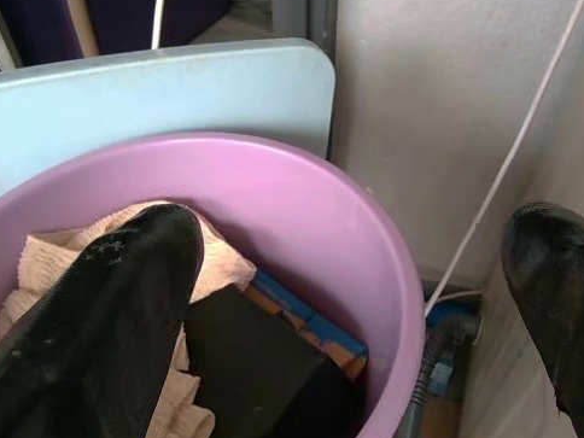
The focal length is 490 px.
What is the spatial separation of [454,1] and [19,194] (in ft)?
1.870

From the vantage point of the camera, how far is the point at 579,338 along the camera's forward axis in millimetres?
75

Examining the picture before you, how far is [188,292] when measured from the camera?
0.101m

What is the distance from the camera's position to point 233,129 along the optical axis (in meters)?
0.470

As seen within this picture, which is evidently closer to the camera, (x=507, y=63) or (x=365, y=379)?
(x=365, y=379)

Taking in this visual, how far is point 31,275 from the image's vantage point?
383 mm

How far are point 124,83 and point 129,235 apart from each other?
37.2 centimetres

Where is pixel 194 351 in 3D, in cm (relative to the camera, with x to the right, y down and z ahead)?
(-7.0, 9.7, 36.7)

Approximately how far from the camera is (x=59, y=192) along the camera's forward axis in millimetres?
408

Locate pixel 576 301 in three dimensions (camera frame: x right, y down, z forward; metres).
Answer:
(0.045, 0.013, 0.075)

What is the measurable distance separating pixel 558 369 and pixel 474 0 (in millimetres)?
668

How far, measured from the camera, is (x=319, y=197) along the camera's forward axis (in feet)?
1.307

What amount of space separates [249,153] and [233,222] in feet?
0.235

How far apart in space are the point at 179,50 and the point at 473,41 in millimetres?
439

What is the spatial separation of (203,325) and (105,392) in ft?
1.071

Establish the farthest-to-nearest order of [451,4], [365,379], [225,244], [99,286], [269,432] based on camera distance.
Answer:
[451,4]
[225,244]
[365,379]
[269,432]
[99,286]

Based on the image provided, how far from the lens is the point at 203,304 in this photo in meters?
0.399

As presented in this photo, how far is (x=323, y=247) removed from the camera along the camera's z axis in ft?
1.359

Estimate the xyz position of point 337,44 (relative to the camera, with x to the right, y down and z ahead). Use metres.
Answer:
(0.069, -0.267, 0.736)

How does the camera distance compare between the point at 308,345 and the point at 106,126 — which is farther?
the point at 106,126

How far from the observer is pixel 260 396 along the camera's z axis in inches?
13.15

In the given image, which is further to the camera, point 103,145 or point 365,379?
point 103,145

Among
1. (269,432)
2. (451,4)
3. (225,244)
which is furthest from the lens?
(451,4)
